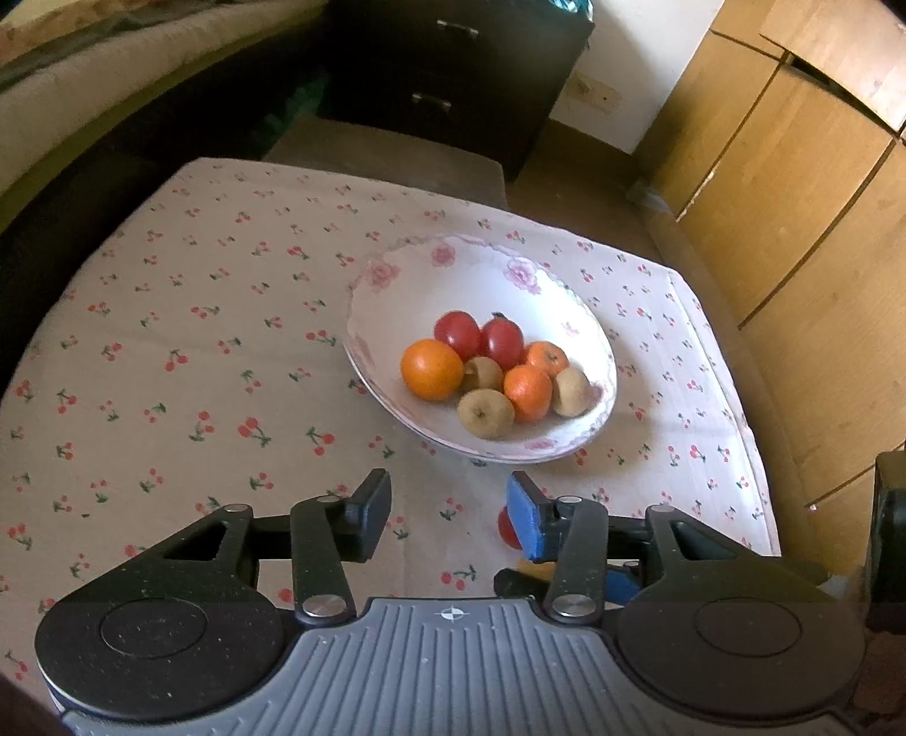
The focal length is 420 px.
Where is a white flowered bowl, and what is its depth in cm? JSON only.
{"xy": [482, 255], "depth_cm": 32.2}
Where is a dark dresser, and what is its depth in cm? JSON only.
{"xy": [453, 74], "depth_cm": 78.9}
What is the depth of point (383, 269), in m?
0.28
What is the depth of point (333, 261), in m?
0.31
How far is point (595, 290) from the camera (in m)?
0.39
